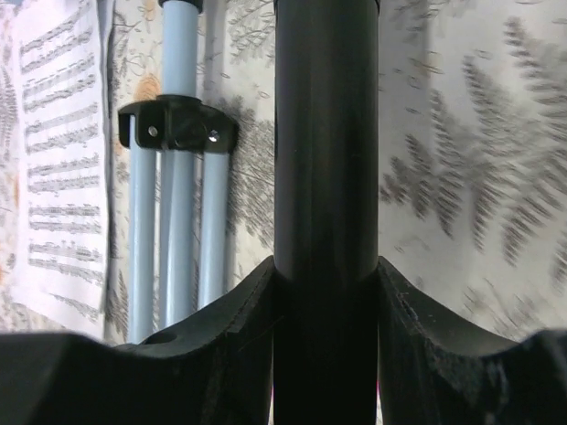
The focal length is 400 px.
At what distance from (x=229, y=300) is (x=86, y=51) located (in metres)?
0.35

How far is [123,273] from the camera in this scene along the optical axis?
13.30 inches

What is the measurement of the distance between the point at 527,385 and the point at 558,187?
0.12 meters

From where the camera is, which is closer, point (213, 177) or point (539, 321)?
point (539, 321)

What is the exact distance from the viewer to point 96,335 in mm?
364

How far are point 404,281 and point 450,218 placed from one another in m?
0.06

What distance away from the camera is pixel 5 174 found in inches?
20.69

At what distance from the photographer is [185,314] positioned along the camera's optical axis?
0.24 metres

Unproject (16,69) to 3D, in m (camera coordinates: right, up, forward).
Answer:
(-0.300, 0.162, 0.483)

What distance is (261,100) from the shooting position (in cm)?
22.8

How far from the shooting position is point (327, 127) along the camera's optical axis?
115 mm

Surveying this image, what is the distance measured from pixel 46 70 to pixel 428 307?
0.47 metres

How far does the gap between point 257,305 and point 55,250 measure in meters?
0.40

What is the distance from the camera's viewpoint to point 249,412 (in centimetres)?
8.6

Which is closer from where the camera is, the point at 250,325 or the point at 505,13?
the point at 250,325

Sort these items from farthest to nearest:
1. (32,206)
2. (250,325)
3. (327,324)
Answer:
1. (32,206)
2. (327,324)
3. (250,325)

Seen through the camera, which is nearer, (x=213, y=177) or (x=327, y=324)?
(x=327, y=324)

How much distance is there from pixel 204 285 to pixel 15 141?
39.4 cm

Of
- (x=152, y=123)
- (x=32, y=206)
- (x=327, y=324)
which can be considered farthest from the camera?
(x=32, y=206)

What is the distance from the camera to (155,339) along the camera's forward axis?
3.03 inches

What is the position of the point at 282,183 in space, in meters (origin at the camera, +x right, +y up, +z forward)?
(0.000, 0.009, 0.121)

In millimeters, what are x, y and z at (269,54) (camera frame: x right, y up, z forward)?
(-7, 88, 223)

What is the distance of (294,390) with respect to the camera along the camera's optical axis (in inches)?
4.50
